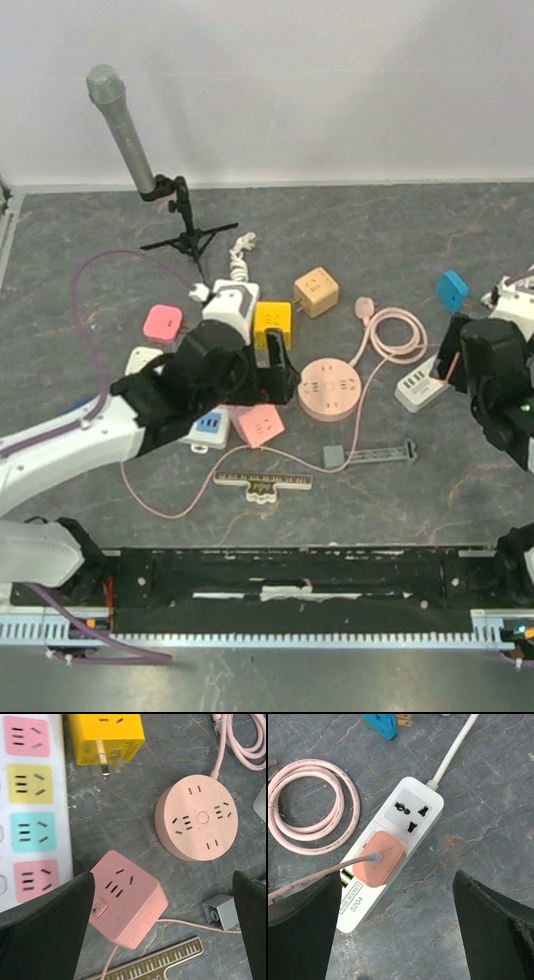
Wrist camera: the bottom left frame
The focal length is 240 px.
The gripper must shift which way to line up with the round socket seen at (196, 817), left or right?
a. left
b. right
b. right
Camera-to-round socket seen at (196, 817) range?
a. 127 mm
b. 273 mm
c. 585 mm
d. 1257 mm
b. 273 mm
